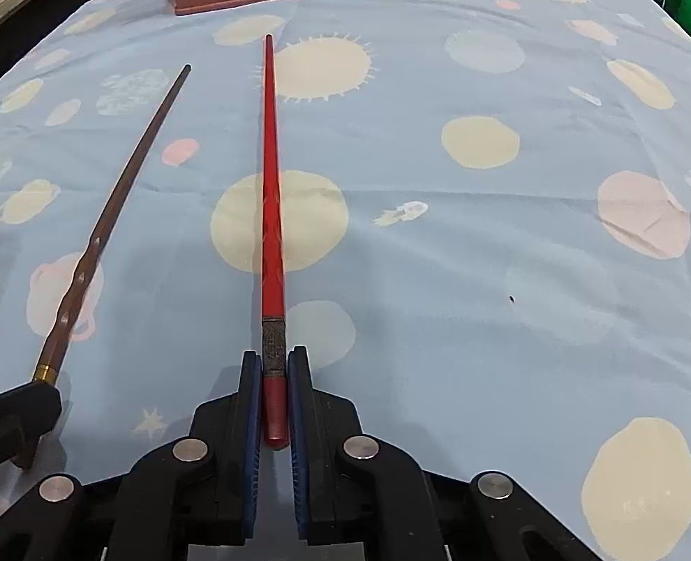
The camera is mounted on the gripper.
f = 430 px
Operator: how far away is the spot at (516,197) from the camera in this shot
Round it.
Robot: ~16 centimetres
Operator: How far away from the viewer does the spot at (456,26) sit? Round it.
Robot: ~23 centimetres
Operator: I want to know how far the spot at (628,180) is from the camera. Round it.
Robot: ~16 centimetres
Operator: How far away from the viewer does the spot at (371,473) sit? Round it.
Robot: ~7 centimetres
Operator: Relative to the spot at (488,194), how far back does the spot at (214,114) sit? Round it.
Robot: ~4 centimetres
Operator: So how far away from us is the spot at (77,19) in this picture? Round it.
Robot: ~36 centimetres
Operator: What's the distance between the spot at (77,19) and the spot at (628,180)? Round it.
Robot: ~53 centimetres
